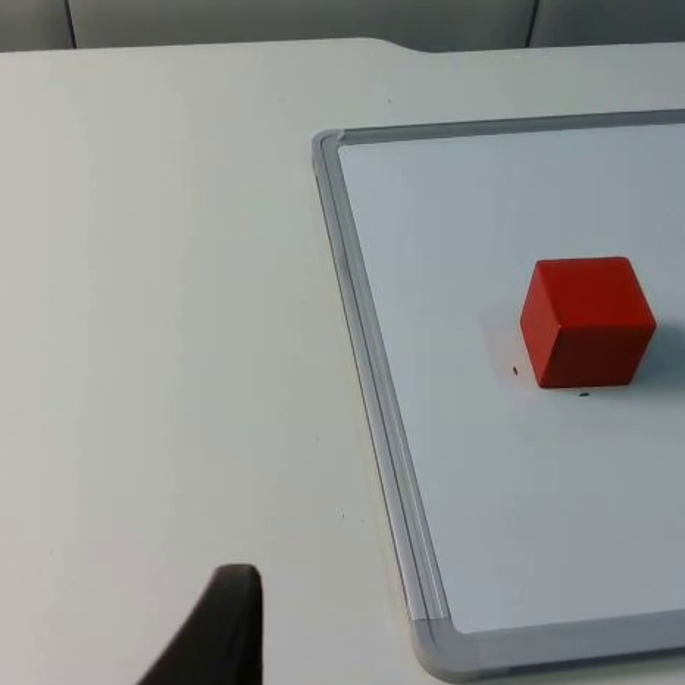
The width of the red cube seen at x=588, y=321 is 73 mm.
